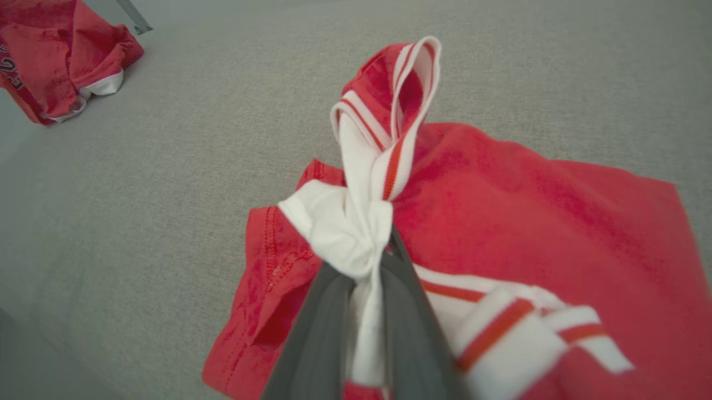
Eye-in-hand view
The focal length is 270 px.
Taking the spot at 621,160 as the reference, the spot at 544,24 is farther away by 83mm.
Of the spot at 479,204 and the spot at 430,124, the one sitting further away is the spot at 430,124.
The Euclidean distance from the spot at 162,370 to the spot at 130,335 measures 45mm.
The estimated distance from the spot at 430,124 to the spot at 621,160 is 120mm.
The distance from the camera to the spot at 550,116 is 191mm.
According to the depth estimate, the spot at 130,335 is 195mm from the camera.
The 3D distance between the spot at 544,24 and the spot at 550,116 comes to 125mm.
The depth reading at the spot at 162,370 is 176mm.
